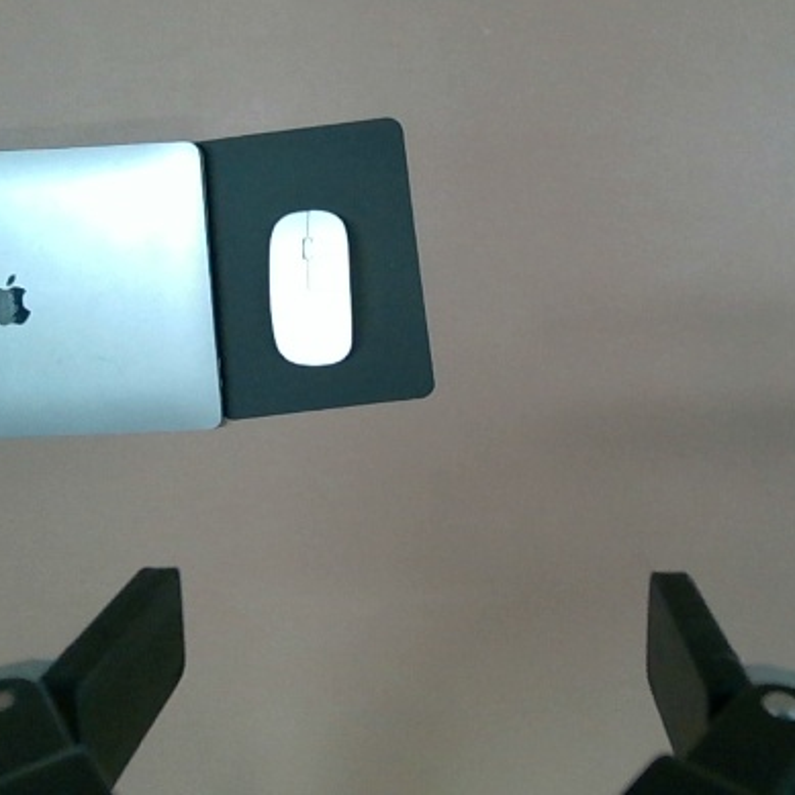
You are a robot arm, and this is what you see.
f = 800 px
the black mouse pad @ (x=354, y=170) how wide roughly 152 millimetres
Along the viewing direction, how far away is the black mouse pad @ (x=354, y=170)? roughly 581 millimetres
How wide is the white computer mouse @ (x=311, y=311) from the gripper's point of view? roughly 58 millimetres
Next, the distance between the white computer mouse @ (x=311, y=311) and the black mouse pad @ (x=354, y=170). roughly 108 millimetres
